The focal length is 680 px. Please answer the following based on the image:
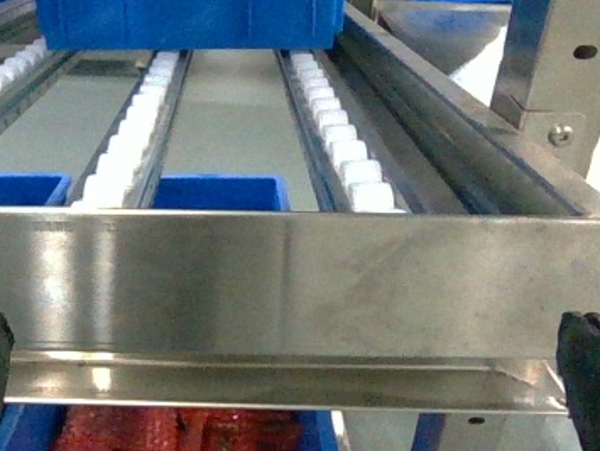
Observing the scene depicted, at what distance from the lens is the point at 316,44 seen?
2.347 ft

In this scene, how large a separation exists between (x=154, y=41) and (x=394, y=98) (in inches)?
11.74

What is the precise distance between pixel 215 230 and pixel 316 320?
0.06 metres

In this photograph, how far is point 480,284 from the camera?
289mm

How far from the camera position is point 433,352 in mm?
306

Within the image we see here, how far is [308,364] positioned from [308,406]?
1.9 centimetres

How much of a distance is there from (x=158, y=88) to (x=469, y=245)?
355 mm

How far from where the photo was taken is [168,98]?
546mm

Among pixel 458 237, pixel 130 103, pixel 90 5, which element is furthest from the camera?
pixel 90 5

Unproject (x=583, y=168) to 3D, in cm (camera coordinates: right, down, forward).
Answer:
(15.9, -3.3, 40.5)

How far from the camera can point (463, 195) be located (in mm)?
385

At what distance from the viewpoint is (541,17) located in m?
0.38

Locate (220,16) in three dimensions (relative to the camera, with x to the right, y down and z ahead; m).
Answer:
(-0.083, -0.219, 0.697)

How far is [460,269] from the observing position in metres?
0.29

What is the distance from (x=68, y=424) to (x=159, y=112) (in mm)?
486

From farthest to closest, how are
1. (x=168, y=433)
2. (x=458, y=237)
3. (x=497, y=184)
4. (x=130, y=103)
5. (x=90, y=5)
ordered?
(x=168, y=433) > (x=90, y=5) > (x=130, y=103) > (x=497, y=184) > (x=458, y=237)

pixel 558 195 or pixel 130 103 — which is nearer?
pixel 558 195

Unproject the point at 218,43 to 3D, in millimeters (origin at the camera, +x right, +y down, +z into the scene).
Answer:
(-86, -193, 706)

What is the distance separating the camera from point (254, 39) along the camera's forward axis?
2.298 ft

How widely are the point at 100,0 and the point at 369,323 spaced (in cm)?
53.3

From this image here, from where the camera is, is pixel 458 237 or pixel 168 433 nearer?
pixel 458 237

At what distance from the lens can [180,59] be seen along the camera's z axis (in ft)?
2.28

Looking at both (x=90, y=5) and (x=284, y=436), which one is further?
(x=284, y=436)
